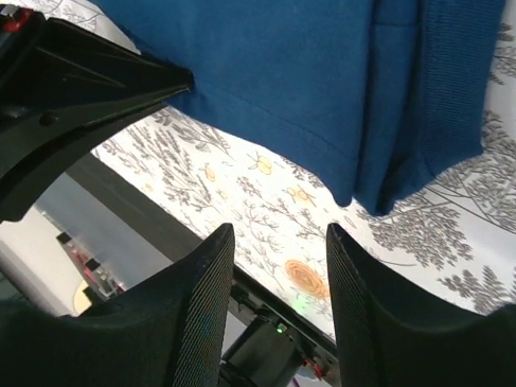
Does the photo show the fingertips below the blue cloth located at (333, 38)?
Yes

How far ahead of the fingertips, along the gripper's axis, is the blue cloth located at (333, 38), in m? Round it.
~0.06 m

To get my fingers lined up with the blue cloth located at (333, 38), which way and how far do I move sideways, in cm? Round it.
Right 2 cm

